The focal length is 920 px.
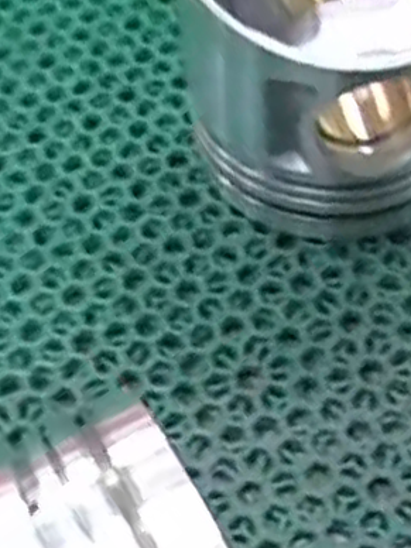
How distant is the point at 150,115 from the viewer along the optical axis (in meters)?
0.396

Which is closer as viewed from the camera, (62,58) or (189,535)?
(189,535)

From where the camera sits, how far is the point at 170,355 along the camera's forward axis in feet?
1.081

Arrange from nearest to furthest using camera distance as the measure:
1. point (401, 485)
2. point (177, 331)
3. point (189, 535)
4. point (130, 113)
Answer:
point (189, 535) → point (401, 485) → point (177, 331) → point (130, 113)

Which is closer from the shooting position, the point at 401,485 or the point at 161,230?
the point at 401,485

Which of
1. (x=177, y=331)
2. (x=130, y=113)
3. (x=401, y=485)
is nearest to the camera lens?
(x=401, y=485)

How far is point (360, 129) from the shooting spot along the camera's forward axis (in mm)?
321

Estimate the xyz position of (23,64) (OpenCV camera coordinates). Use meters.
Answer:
(-0.079, -0.090, 0.416)

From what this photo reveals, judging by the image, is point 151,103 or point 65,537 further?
point 151,103

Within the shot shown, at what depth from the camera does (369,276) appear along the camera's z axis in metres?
0.342

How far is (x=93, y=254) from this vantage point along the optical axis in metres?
0.357

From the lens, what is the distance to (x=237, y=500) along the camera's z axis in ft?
0.979

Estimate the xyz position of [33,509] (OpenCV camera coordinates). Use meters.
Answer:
(-0.036, 0.049, 0.189)

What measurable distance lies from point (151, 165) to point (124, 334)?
7.9 centimetres

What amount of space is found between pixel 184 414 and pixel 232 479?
29mm

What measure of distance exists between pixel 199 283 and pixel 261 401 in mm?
54

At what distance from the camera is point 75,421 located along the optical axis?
317mm

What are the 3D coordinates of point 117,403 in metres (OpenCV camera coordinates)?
(-0.031, 0.045, 0.319)

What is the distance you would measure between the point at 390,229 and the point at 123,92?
0.131 m

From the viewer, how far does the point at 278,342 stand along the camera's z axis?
1.084 ft

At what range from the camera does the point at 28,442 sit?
0.315m

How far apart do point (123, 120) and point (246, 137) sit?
8.1 cm

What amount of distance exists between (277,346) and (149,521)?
0.154 metres
